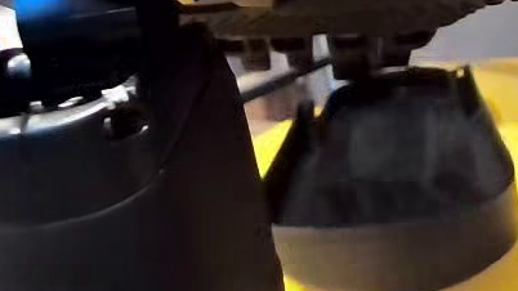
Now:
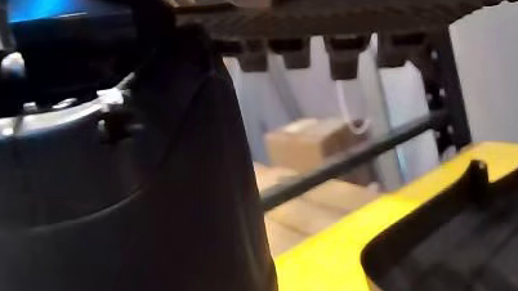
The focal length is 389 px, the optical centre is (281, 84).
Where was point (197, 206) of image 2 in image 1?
on the gripper
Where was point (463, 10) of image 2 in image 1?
on the gripper
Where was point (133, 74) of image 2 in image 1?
on the gripper
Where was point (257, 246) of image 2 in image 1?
on the gripper
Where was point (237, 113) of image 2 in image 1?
on the gripper
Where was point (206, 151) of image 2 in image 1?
on the gripper
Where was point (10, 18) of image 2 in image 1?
on the gripper
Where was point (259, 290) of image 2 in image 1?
on the gripper
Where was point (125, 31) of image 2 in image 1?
on the gripper
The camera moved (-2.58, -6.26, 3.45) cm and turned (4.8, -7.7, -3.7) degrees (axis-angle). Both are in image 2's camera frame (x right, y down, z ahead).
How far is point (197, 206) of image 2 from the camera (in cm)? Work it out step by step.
Same point in image 1: it moves with the camera, so can't triangulate
Estimated depth ≈ 6.6 cm
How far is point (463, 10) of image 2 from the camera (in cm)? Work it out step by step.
Same point in image 1: it moves with the camera, so can't triangulate
Estimated depth ≈ 7.2 cm
